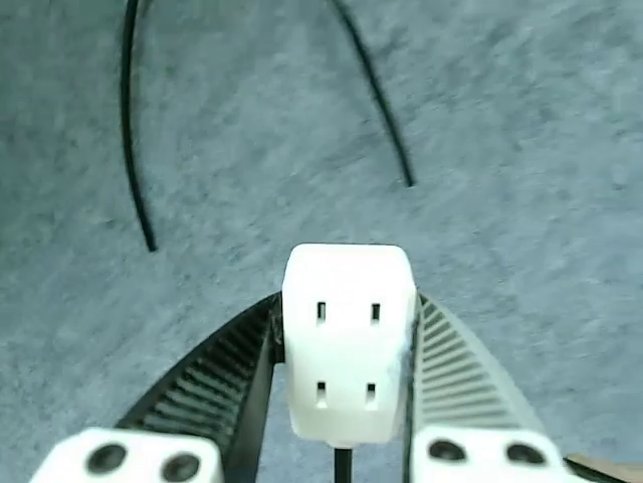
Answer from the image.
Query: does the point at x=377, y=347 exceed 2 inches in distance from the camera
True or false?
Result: True
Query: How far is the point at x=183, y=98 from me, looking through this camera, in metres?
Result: ~0.227 metres
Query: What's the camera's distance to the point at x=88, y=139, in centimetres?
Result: ~23.9 centimetres
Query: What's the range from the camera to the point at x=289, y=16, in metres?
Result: ~0.210 metres
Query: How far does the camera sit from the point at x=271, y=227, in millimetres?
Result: ~242 millimetres
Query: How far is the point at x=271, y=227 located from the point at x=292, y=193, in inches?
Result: ~0.9 inches
